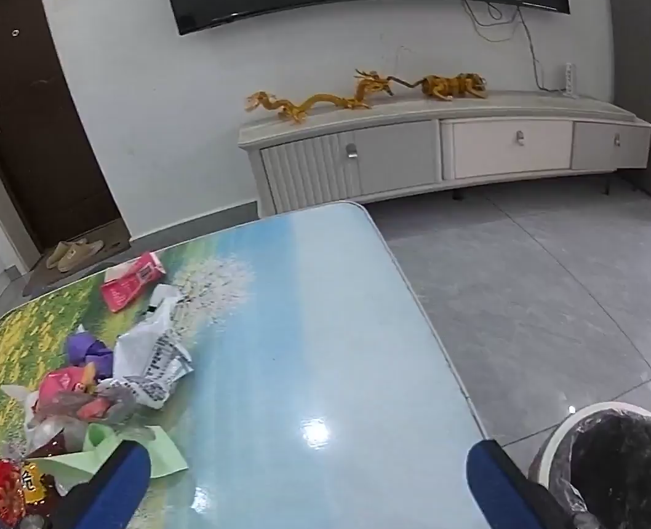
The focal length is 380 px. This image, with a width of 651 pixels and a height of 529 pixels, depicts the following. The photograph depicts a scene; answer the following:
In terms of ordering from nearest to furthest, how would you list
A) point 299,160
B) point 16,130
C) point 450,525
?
1. point 450,525
2. point 299,160
3. point 16,130

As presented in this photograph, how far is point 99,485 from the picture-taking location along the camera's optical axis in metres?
0.068

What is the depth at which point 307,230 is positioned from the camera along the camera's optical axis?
0.423 m

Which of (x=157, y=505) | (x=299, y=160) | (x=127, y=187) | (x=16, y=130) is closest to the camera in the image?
(x=157, y=505)

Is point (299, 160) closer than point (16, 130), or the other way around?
point (299, 160)

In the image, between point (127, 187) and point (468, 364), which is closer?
point (468, 364)

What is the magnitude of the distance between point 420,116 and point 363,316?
1.040 metres

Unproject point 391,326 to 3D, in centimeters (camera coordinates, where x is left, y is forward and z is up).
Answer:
(-5.0, 28.2, -4.6)

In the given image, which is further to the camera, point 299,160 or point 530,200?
point 530,200

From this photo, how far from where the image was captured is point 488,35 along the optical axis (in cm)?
125.6

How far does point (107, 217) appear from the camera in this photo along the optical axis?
202.8 cm

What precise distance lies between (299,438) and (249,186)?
137.8cm

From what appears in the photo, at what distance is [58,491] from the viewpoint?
161 millimetres

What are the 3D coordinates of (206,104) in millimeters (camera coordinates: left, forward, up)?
(429, 1280, 613)

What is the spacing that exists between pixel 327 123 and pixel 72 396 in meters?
1.065

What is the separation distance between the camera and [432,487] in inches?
6.85

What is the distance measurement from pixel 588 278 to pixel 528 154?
1.794ft

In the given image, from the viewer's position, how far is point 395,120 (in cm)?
113.9

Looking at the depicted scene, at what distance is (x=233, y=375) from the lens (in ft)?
0.873

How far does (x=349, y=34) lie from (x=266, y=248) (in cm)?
117.4

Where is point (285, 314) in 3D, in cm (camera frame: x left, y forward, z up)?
(3.3, 31.4, -4.1)

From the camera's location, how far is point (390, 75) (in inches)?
51.91

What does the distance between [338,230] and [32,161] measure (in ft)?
7.552
